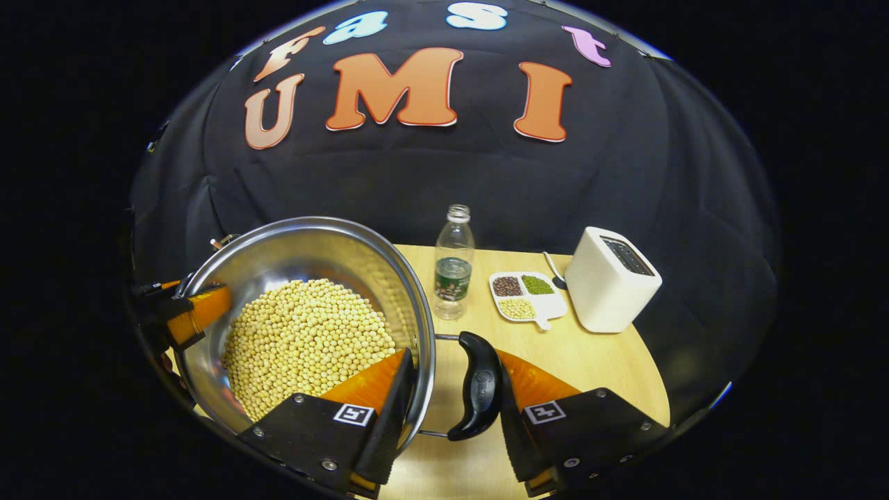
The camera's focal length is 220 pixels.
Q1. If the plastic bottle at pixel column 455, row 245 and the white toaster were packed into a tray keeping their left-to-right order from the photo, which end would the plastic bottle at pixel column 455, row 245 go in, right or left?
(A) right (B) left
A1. (B) left

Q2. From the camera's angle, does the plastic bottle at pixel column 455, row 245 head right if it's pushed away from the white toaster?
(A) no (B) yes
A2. (A) no

